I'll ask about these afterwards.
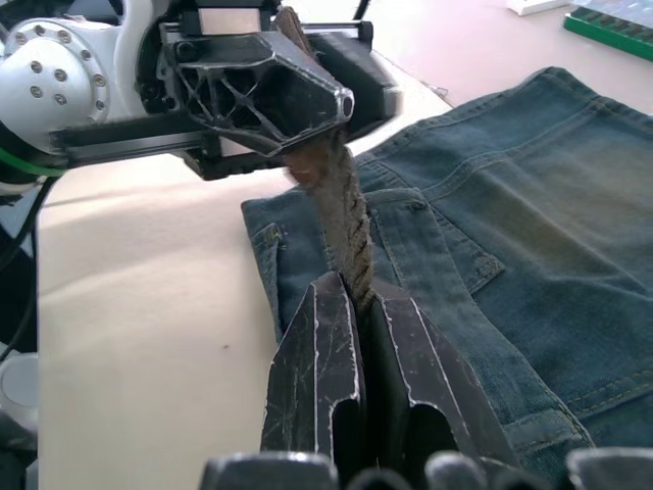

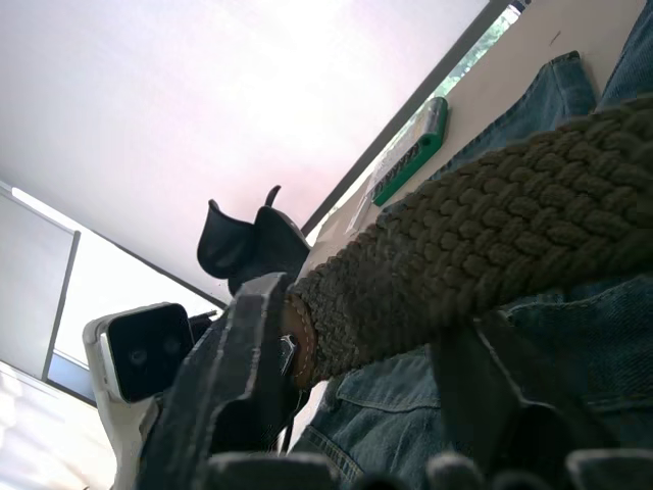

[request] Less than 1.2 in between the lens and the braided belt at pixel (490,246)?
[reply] no
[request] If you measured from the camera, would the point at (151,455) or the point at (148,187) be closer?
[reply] point at (151,455)
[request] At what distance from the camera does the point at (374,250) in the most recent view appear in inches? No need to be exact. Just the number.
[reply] 4
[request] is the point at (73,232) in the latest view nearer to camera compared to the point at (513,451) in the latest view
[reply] no
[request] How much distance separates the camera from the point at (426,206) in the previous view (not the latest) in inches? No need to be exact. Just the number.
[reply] 11
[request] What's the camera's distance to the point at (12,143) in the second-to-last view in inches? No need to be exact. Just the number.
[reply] 8
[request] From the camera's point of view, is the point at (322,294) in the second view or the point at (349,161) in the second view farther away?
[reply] point at (349,161) in the second view
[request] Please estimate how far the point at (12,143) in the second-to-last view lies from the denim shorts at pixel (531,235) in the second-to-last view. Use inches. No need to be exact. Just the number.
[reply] 12
